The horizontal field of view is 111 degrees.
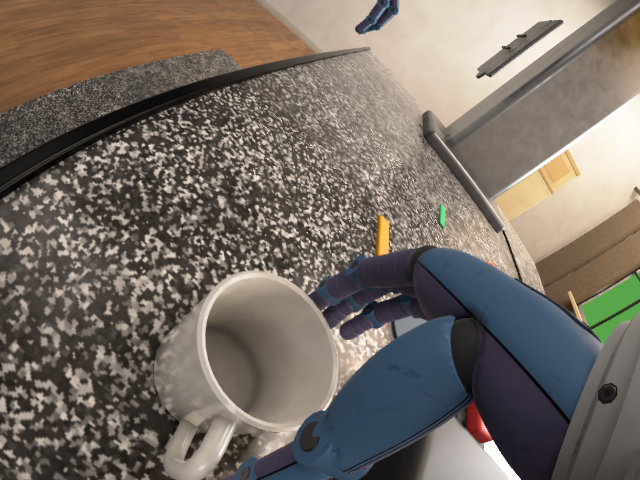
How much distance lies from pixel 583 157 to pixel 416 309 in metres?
5.178

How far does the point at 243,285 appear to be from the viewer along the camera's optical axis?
177 mm

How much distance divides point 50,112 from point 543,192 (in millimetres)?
3991

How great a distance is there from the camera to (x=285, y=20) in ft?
12.359

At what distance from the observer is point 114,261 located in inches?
7.86

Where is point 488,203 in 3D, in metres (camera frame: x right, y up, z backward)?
(0.685, 0.148, -1.215)

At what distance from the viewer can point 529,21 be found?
2882 mm

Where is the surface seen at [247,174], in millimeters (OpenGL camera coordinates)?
(-79, 71, -348)

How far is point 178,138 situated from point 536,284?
189.4 centimetres

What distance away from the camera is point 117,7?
1619mm

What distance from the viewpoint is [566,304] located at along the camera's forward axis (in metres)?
3.483

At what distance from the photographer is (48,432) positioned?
115 mm

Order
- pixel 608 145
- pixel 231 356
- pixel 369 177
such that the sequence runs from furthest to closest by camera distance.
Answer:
pixel 608 145 → pixel 369 177 → pixel 231 356

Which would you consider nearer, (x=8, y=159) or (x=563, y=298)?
(x=8, y=159)

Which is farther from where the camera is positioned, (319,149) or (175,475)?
(319,149)

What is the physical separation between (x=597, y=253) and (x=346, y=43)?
453.6 centimetres

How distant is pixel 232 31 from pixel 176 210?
122.37 inches

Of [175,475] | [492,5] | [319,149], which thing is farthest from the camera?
[492,5]

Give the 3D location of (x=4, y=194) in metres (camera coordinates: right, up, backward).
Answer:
(-0.216, 0.031, -0.151)

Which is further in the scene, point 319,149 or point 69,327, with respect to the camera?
point 319,149

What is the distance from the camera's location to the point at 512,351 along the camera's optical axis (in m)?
0.063

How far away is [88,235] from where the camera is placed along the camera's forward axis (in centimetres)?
19.3

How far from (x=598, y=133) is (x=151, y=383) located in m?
5.334
